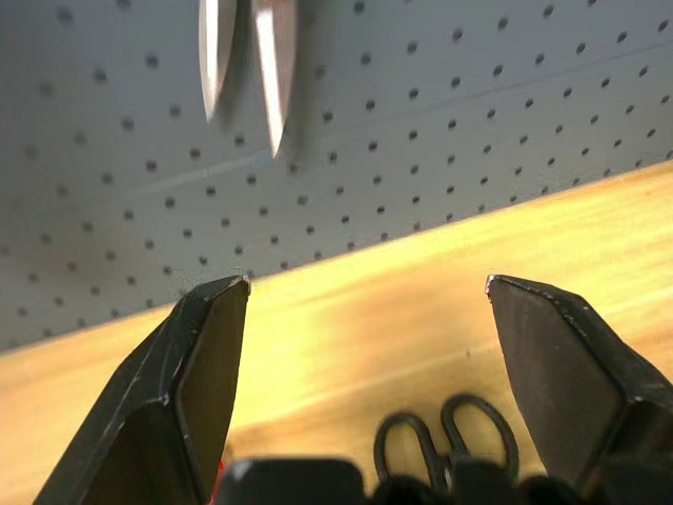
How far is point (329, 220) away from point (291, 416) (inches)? 4.7 in.
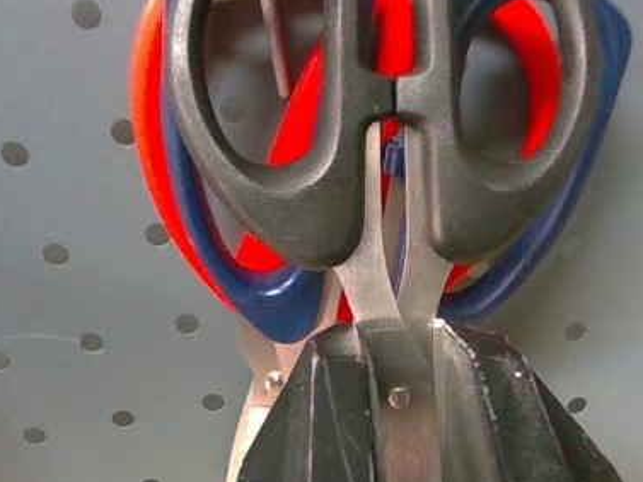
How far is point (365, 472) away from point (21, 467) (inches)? 6.0 in.
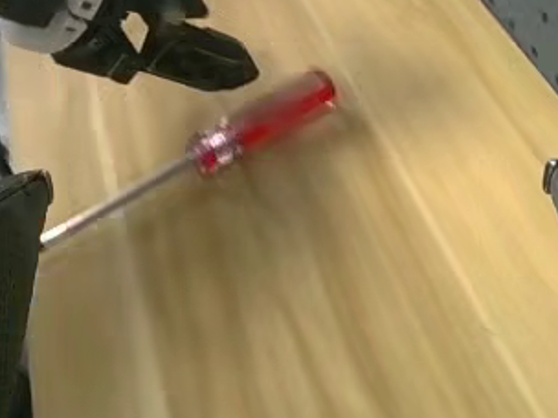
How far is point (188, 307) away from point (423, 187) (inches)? 4.9 in.
